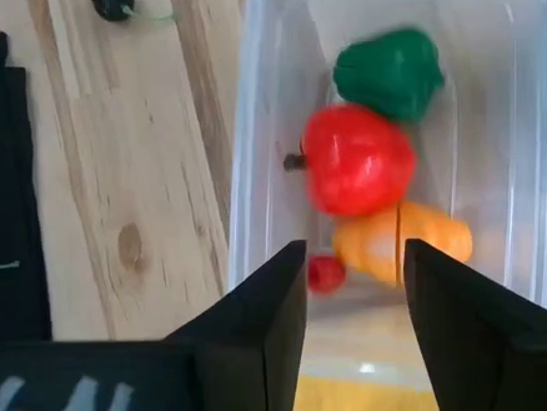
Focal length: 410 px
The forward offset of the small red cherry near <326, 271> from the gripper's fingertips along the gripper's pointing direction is 9.3 centimeters.
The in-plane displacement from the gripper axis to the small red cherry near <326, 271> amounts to 0.9 centimeters left and 6.4 centimeters down.
